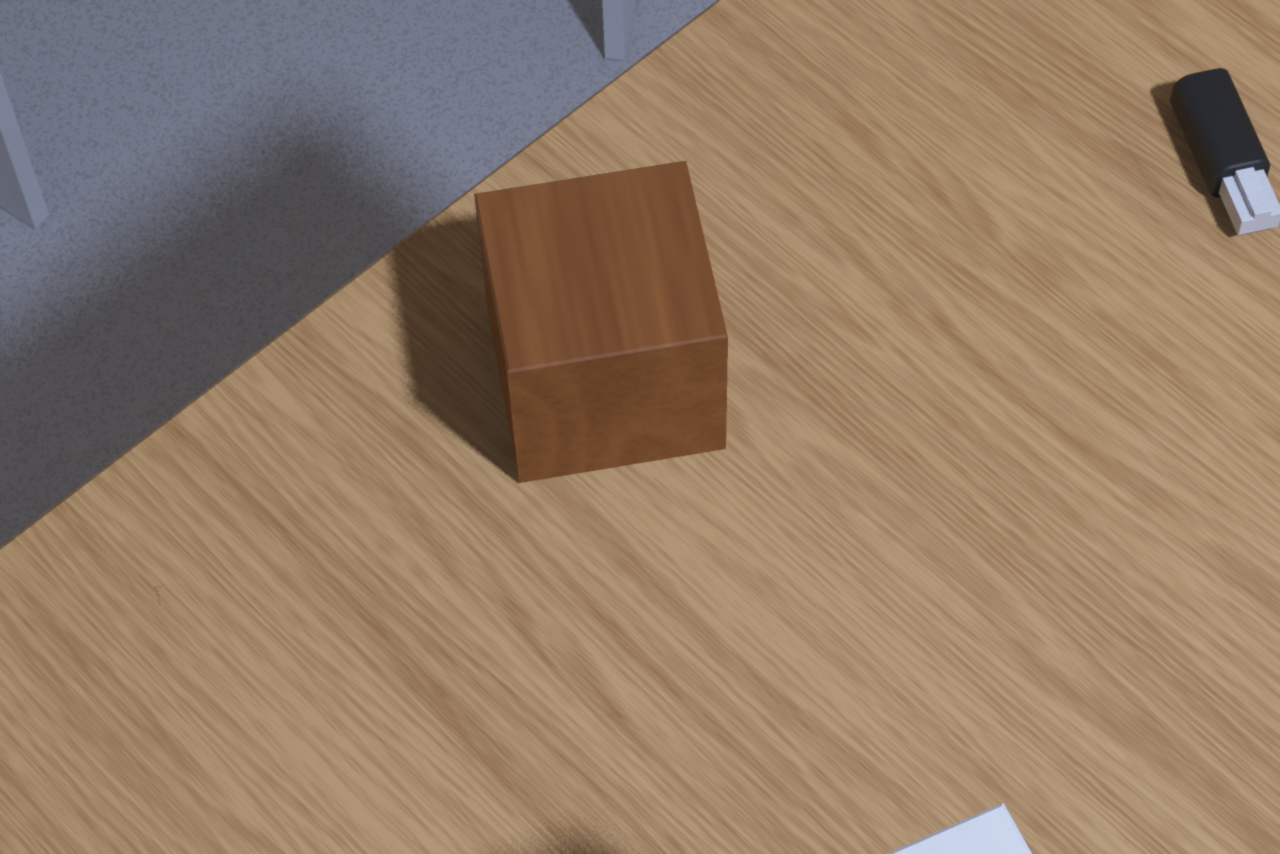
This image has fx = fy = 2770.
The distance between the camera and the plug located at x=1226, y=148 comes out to 0.749 m.
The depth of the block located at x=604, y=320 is 0.676 m.
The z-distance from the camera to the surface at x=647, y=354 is 0.674 m.
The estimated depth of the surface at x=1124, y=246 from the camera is 0.751 m.
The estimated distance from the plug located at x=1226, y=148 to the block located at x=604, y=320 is 0.189 m.
